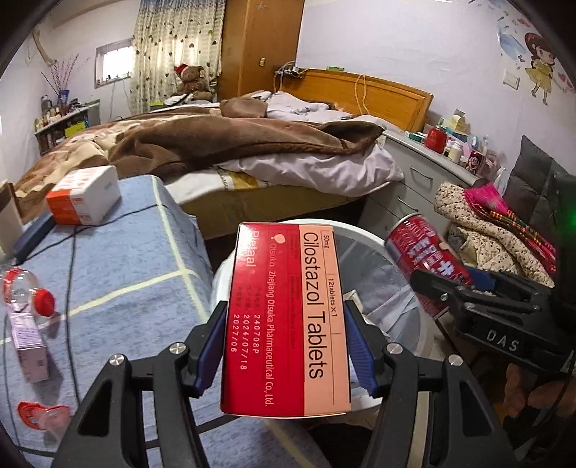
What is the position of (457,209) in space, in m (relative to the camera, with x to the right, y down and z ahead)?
(0.455, -0.102, 0.450)

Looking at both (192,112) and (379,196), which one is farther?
(192,112)

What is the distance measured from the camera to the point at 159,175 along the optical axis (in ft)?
1.827

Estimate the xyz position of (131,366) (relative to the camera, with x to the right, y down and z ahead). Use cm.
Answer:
(-6.0, 4.6, 6.2)

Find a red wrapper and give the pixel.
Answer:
(40, 421)

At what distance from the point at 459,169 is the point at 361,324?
0.774 meters

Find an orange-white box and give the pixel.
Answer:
[85,200]

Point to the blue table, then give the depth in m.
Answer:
[119,259], 0.217 m

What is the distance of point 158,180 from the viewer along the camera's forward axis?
0.384 meters

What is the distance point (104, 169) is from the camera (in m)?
0.256

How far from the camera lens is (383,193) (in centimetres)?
82.2

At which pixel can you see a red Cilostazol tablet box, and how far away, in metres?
(288,317), 0.104 metres

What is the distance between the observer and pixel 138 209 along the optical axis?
293mm

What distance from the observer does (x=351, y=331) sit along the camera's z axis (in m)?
0.095

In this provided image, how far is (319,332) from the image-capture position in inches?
3.92

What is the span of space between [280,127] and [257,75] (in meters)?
1.423

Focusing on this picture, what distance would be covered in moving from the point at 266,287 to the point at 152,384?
0.073 meters

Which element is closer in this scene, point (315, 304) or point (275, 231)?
point (315, 304)

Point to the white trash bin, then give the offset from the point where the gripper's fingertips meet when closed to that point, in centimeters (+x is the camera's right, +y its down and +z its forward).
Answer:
[396,263], offset (9.6, -2.2, 4.4)

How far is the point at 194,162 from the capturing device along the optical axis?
2.007 feet

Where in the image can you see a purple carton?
(29,342)

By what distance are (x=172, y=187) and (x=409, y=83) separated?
1324 millimetres

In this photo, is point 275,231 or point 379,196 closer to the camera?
point 275,231
